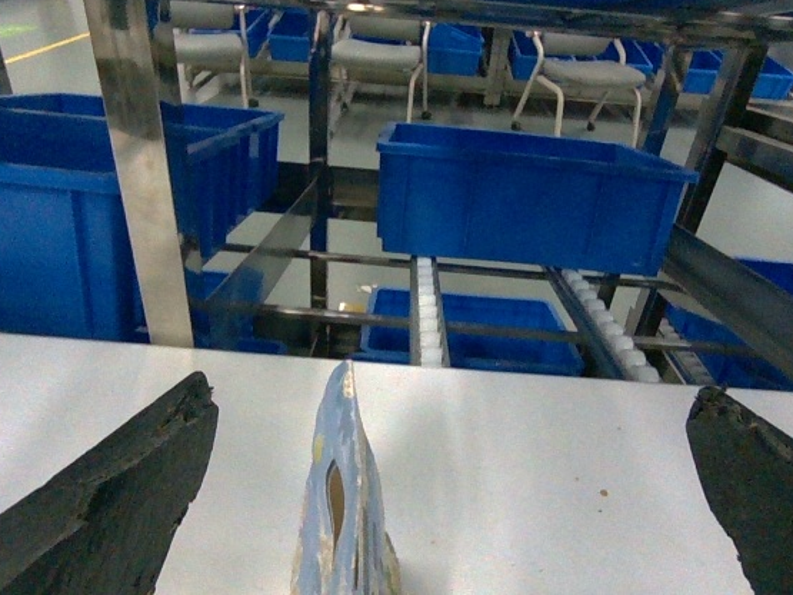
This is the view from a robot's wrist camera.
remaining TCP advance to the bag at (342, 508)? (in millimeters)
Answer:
58 millimeters.
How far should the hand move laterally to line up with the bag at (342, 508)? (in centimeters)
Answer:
3.2 centimeters to the left.
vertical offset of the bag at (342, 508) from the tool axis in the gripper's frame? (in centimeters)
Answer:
10.9 centimeters down.
